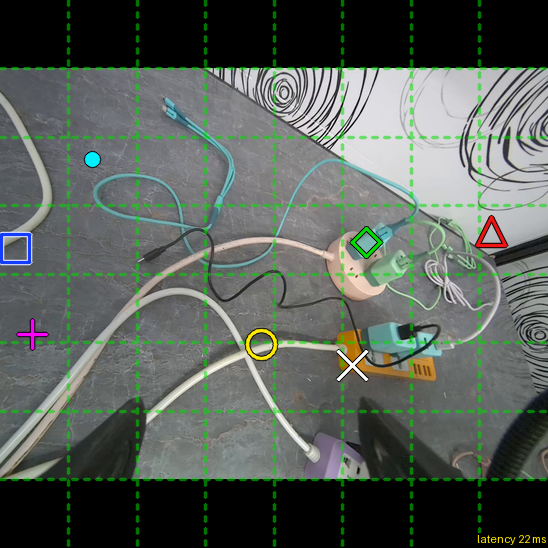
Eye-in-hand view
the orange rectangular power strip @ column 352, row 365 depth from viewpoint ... 11.8 in.
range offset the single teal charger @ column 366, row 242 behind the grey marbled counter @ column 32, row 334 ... 6.4 in.
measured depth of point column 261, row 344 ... 10.0 in.
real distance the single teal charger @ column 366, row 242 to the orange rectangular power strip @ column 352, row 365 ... 6.1 in.
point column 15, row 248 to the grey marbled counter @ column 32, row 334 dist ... 2.9 in.
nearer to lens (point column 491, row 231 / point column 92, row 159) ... Point column 92, row 159.
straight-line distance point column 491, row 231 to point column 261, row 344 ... 29.5 in.
